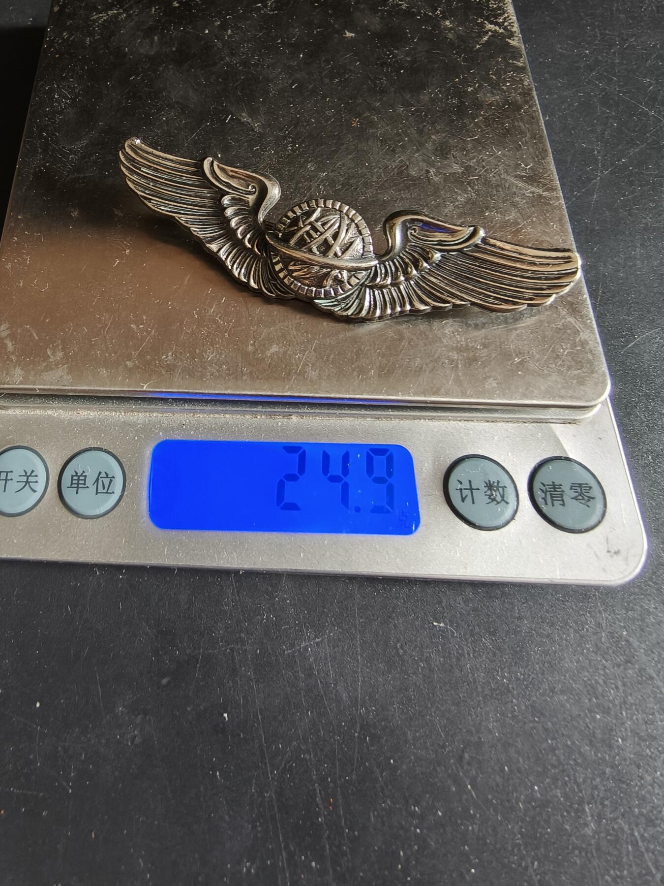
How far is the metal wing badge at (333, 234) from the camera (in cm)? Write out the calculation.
Edge pixels: (121, 171), (573, 285)
Real size ≈ 7.6 cm
Size in pixels = sqrt((573 - 121)^2 + (285 - 171)^2) = 466 px
Focal length ≈ 590 px
Distance from the camera = focal length * real size / size in pixels = 590 * 7.6 / 466 = 9.6 cm
